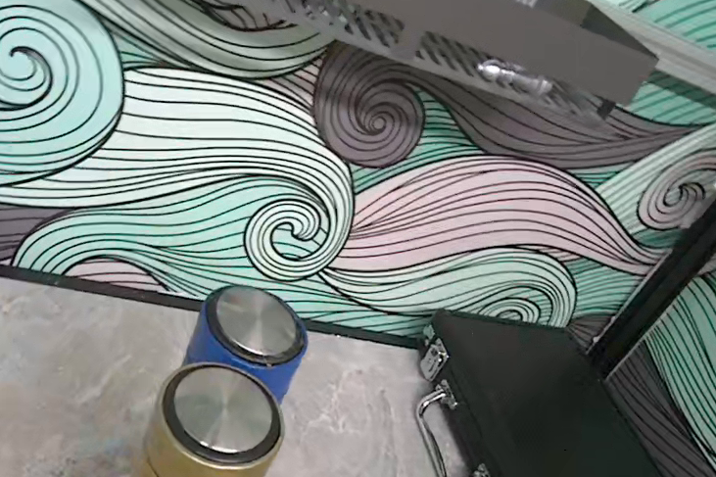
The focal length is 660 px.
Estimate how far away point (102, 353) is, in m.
0.616
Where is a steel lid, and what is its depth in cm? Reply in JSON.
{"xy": [257, 325], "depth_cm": 37.2}
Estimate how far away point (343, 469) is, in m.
0.623
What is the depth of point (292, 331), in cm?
38.0
